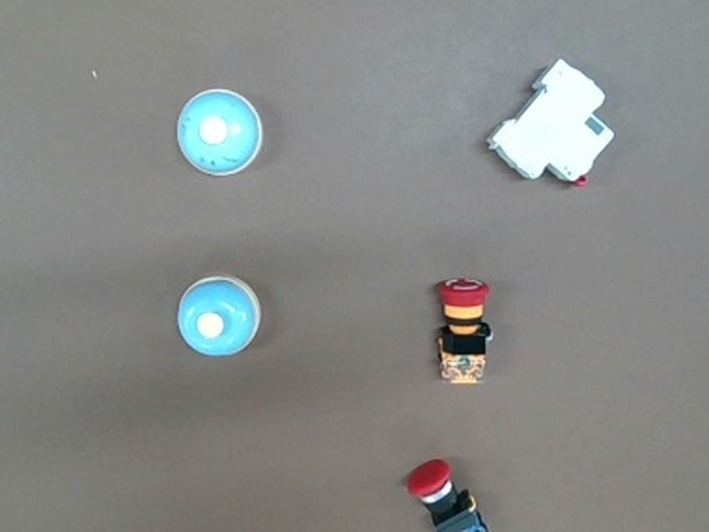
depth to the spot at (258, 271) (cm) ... 57.4
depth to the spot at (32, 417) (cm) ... 59.7
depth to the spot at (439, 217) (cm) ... 56.2
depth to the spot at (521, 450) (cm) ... 58.6
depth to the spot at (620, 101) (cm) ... 54.5
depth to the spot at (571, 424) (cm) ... 58.2
